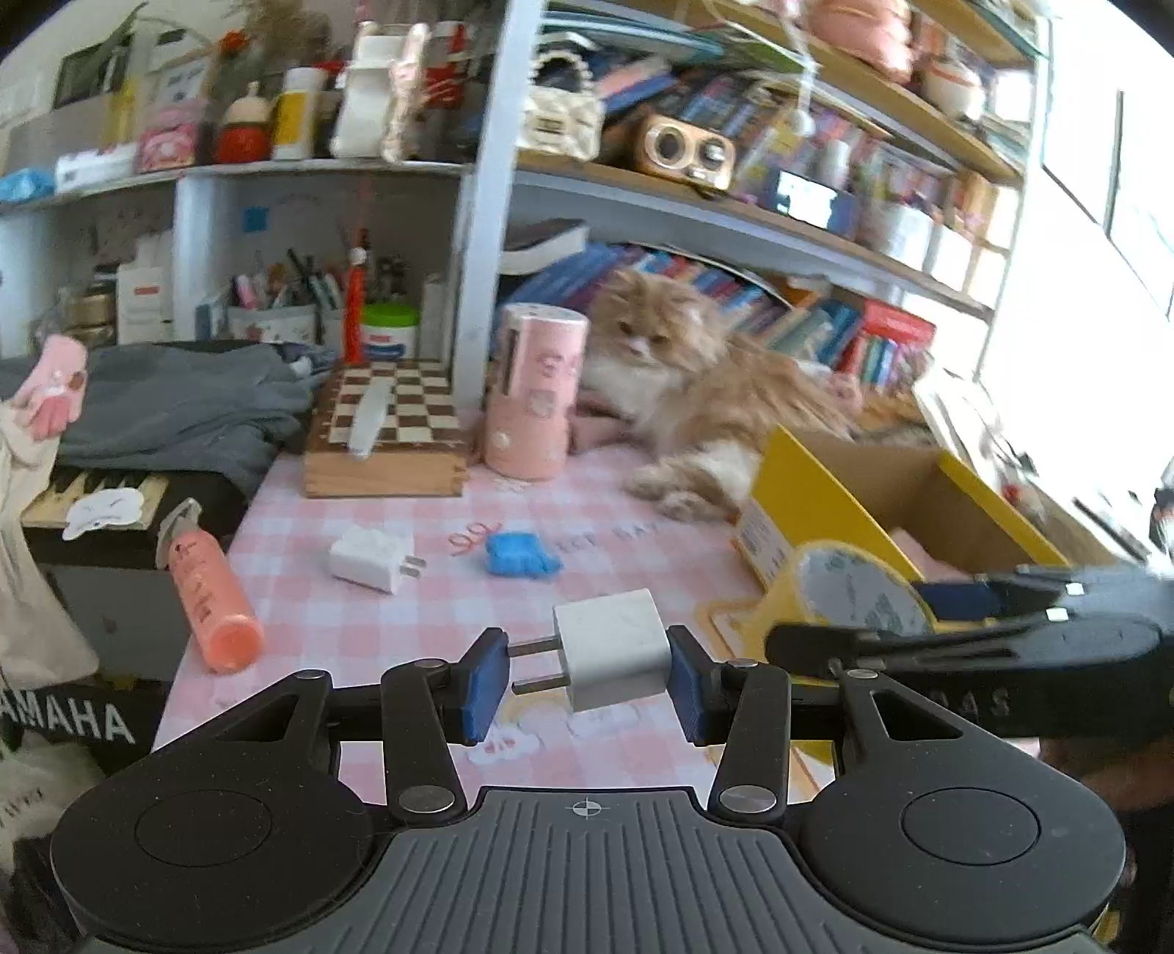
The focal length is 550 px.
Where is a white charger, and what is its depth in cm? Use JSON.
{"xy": [613, 650], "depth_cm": 12.9}
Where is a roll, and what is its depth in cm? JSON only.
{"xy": [852, 595], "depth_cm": 22.2}
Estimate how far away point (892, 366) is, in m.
0.930
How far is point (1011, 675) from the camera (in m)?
0.096
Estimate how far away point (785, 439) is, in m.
0.413
